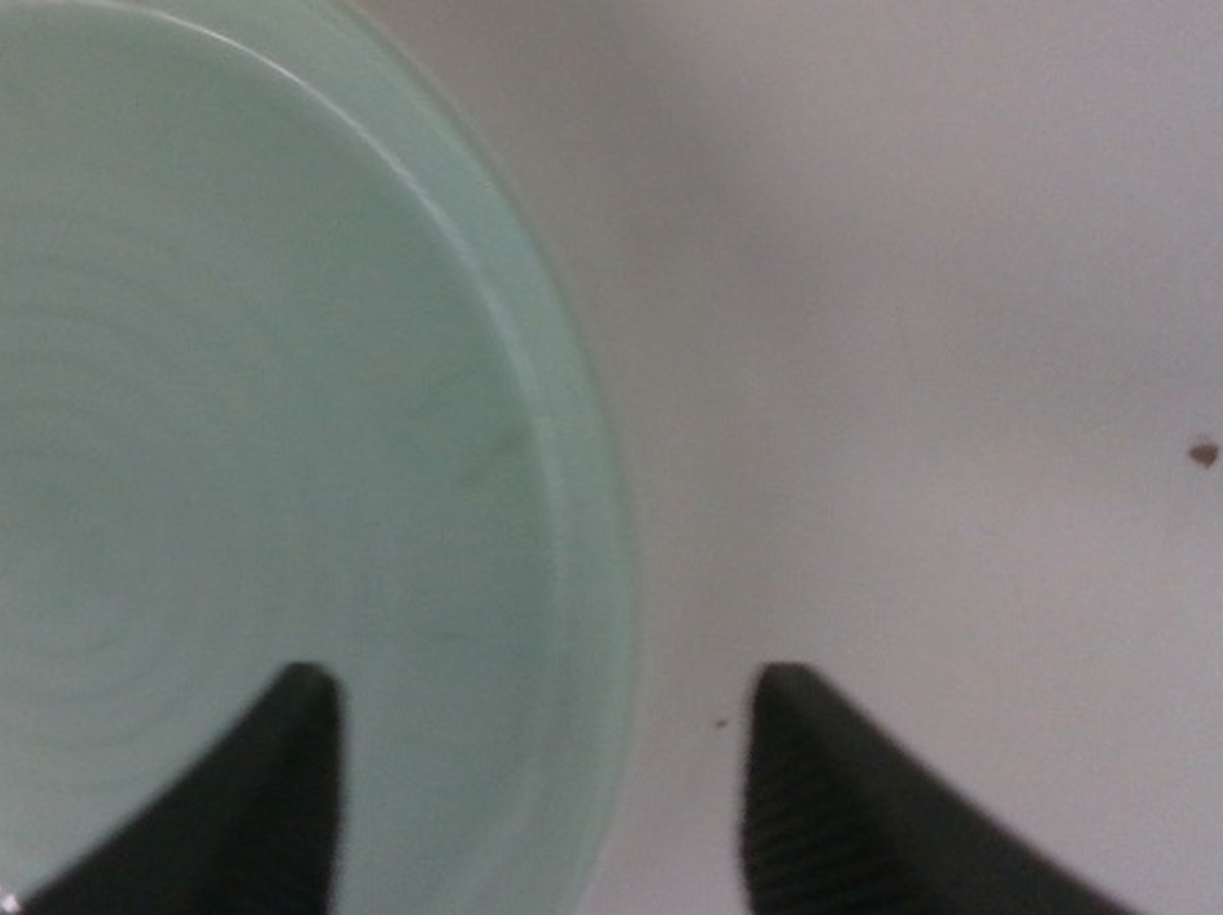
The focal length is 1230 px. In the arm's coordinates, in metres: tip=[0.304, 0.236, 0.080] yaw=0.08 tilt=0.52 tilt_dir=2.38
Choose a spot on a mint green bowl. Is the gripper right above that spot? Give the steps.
Mint green bowl: at (104, 415)
Going straight down, the gripper lands at: (688, 648)
Gap right in the picture: about -0.089 m
Gap up in the picture: about 0.035 m
Picture right, in the arm's axes = (cos(yaw), sin(yaw)) = (cos(0.08), sin(0.08)) = (0.997, 0.080)
Picture up, in the arm's axes = (-sin(yaw), cos(yaw)) = (-0.080, 0.997)
Move = gap right * picture right + gap up * picture up = -0.089 * (0.997, 0.080) + 0.035 * (-0.080, 0.997) = (-0.092, 0.028) m
Target = tip + move = (0.304, 0.236) + (-0.092, 0.028) = (0.212, 0.264) m
Distance to move = sqrt((-0.092)^2 + 0.028^2) = 0.096 m
Lined up (within 0.02 m)? 0.096 >= 0.02, so no
